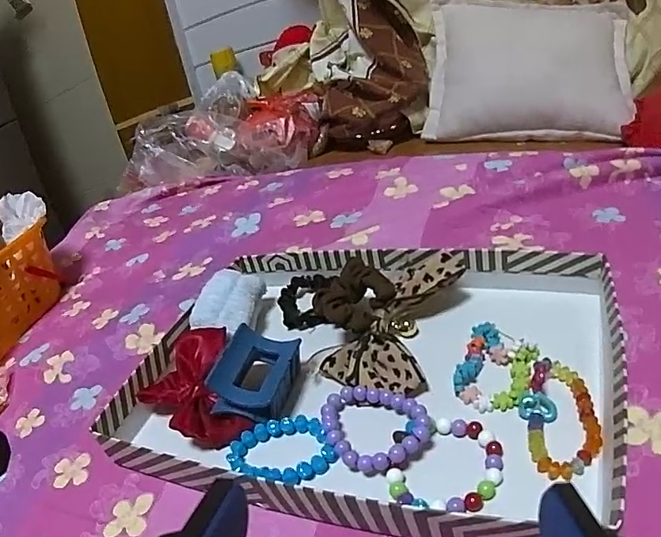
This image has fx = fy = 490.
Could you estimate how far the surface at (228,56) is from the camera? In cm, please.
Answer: 118.5 cm
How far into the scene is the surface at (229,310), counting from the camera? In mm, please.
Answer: 377 mm
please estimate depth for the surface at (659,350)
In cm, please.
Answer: 27.0 cm
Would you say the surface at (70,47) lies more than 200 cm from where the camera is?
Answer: No
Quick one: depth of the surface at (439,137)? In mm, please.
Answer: 881 mm
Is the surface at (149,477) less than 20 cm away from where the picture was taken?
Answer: No
